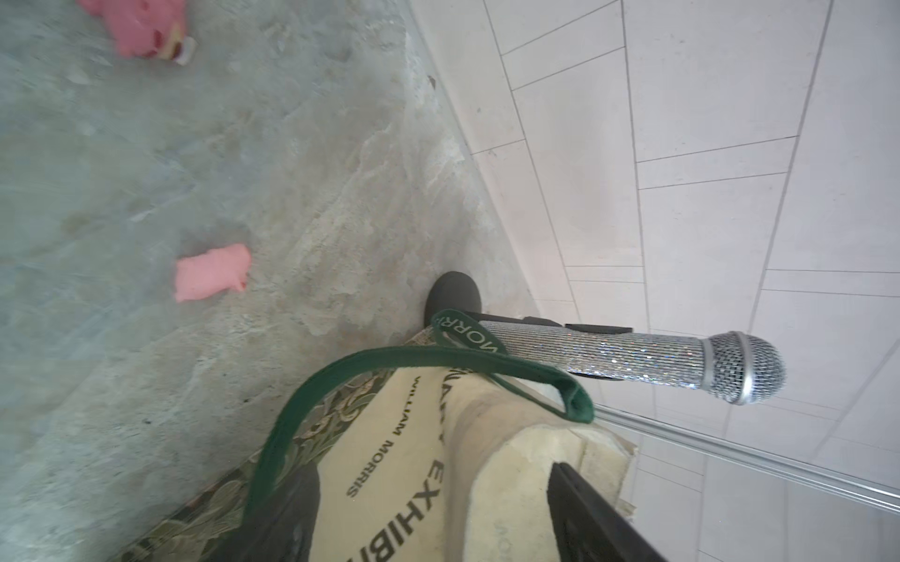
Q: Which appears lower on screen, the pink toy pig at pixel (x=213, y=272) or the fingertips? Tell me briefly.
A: In the image, the fingertips appear lower than the pink toy pig at pixel (x=213, y=272).
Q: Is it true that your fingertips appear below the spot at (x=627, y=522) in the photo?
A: No.
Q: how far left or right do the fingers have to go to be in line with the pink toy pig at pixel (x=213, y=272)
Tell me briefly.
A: Looks like 14.8 cm to the left.
